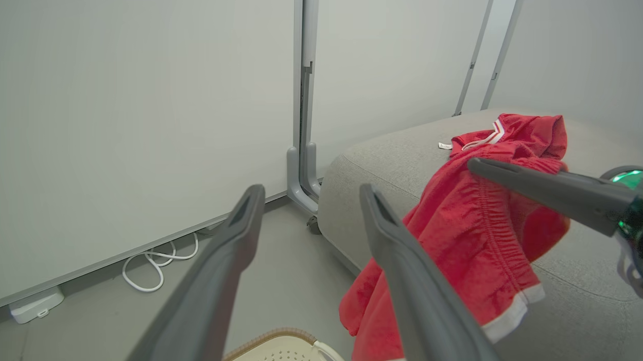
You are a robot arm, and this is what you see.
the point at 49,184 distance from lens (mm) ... 463
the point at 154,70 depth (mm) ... 496
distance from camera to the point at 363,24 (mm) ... 769
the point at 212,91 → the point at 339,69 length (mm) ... 408
